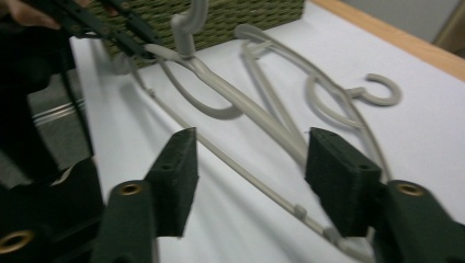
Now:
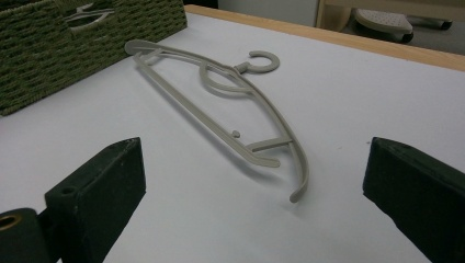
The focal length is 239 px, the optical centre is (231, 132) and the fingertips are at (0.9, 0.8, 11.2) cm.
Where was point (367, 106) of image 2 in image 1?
out of view
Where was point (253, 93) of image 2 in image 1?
[362, 131]
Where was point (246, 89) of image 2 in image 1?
[355, 123]
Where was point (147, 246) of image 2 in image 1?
out of view
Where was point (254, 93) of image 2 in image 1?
[363, 131]
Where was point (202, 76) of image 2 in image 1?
[308, 88]
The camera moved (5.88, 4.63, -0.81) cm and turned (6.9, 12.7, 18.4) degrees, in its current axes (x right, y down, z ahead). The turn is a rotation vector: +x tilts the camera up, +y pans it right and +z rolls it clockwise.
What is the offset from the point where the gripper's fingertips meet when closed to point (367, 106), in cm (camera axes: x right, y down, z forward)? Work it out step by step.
Same point in image 1: out of view, so can't triangulate
Depth by eye ~ 29.1 cm
Right of the camera ~ 16.8 cm
Down from the camera ~ -3.1 cm
Offset = (right, down, depth) - fingertips = (16.8, -3.1, 29.1) - (0.9, 0.8, 11.2) = (15.9, -3.9, 17.9) cm
Would the fingertips close on that exact spot? no
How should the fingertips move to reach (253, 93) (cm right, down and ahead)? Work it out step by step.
Same point in image 1: (362, 131)
Lens distortion: small
With the camera's turn undone = (362, 131) rotated by (-6.9, -12.7, -18.4) degrees = (298, 129)
Shift in x = 298 - 253 = 45 px
Pixels from centre = 298 - 231 = 67 px
Depth = (focal length * move right - pixels from centre * move ahead) / shift = (239 * 5.88 - 67 * (-0.81)) / 45 = (1405.32 - (-54.27)) / 45 = 1459.59 / 45 = 32.4 cm
Right of the camera = (x - centre x) * depth / focal length = (253 - 231) * 32.4 / 239 = 3.0 cm
Down from the camera = (y - centre y) * depth / focal length = (93 - 132) * 32.4 / 239 = -5.3 cm
Offset = (right, down, depth) - fingertips = (3.0, -5.3, 32.4) - (0.9, 0.8, 11.2) = (2.1, -6.1, 21.2) cm
Would the fingertips close on that exact spot? no
